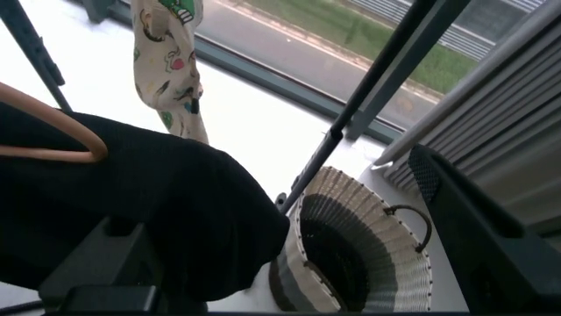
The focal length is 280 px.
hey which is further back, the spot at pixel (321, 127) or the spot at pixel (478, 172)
the spot at pixel (321, 127)
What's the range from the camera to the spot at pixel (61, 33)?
1.39 meters
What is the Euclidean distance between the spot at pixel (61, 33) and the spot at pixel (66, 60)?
0.19 meters
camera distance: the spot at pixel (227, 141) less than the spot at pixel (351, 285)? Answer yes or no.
no
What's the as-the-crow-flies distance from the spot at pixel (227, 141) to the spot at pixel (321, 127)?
0.50 meters
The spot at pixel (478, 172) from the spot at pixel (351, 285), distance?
0.71 meters
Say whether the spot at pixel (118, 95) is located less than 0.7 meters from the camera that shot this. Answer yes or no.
no
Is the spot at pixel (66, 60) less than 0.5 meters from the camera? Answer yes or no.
no
